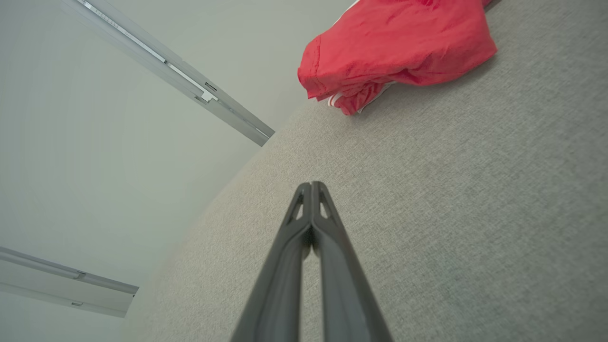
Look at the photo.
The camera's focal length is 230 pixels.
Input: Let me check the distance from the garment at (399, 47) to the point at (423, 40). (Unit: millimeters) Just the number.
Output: 19
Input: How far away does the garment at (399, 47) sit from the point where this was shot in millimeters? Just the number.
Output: 192
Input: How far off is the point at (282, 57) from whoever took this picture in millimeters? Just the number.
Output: 626
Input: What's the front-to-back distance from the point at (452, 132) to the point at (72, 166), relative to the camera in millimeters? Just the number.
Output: 467
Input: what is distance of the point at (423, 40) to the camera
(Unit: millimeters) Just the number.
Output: 185
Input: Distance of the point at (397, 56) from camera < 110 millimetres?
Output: no
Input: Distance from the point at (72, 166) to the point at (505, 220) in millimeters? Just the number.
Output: 926
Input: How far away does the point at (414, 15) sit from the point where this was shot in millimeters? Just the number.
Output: 203
